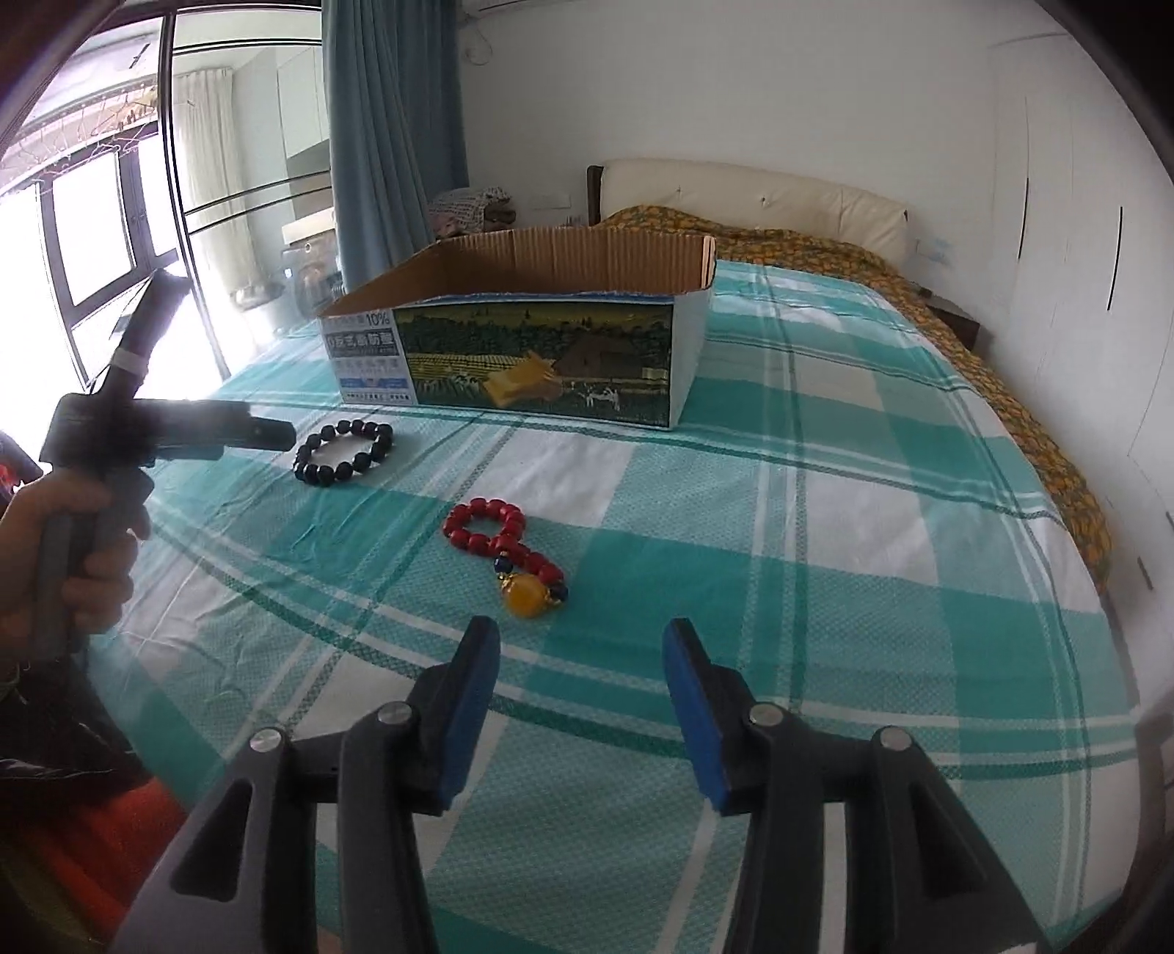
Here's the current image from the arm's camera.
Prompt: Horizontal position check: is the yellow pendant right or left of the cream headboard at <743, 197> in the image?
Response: Left

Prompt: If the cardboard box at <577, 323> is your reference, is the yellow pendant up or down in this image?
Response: Down

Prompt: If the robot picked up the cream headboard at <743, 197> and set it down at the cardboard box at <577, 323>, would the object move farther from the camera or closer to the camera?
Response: Closer

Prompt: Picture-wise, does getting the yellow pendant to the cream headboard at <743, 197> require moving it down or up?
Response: Up

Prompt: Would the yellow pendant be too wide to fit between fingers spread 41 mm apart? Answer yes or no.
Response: No

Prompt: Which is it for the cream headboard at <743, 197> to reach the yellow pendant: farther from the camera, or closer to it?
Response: Closer

